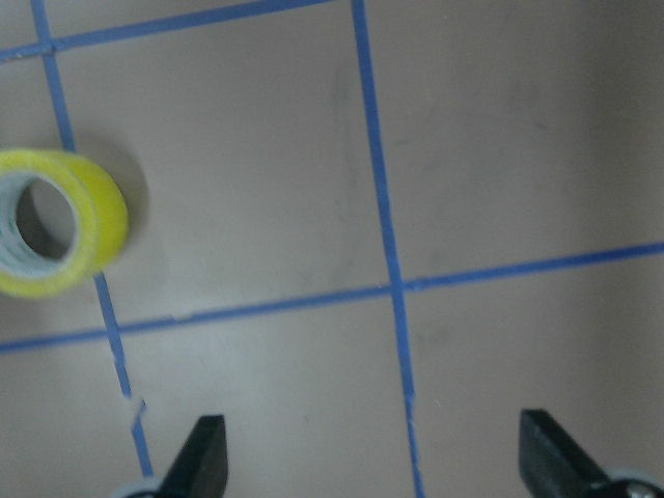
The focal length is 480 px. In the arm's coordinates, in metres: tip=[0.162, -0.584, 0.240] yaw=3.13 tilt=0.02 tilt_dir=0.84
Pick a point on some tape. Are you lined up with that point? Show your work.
Tape: at (28, 274)
Spot straight below the gripper: (353, 280)
Error right in the picture ≈ -0.245 m
Error up in the picture ≈ 0.019 m
Picture right, in the arm's axes = (cos(yaw), sin(yaw)) = (cos(3.13), sin(3.13)) = (-1.000, 0.012)
Picture up, in the arm's axes = (-sin(yaw), cos(yaw)) = (-0.012, -1.000)
Move = error right × picture right + error up × picture up = -0.245 × (-1.000, 0.012) + 0.019 × (-0.012, -1.000) = (0.245, -0.022) m
Goal = tip + move = (0.162, -0.584) + (0.245, -0.022) = (0.407, -0.606) m
Length of the move = √(0.245² + (-0.022)²) = 0.246 m
Lined up (within 0.02 m)? 0.246 ≥ 0.02, so no
